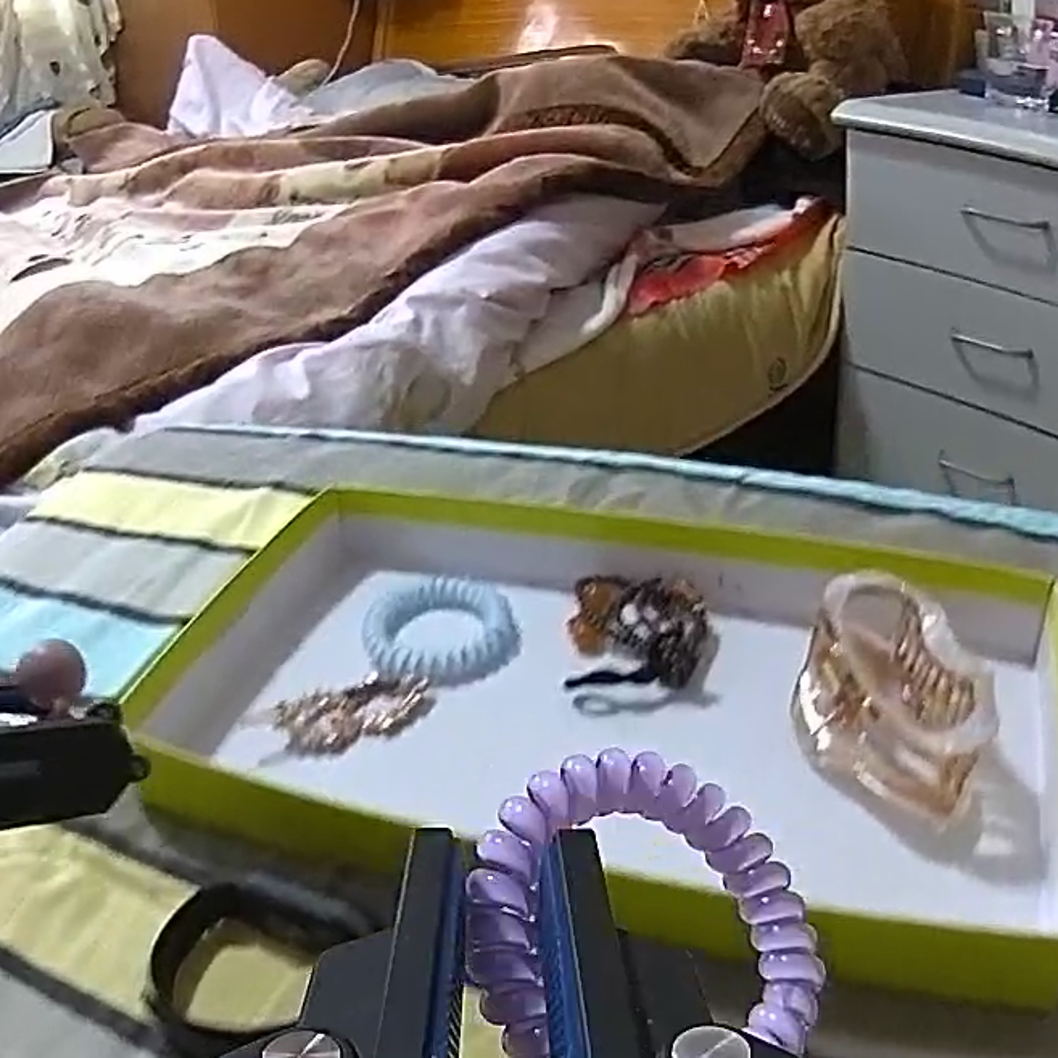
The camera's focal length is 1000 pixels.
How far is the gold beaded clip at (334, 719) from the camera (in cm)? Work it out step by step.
Physical size ≈ 5.0 cm
Endpoints: (280, 735), (431, 692)
Size in pixels = √((431 - 280)² + (735 - 692)²) = 157 px
Distance from the camera = focal length × physical size / size in pixels = 1000 × 5.0 / 157 = 31.8 cm
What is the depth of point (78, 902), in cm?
26.5
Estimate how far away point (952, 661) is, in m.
0.262
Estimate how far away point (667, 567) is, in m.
0.347
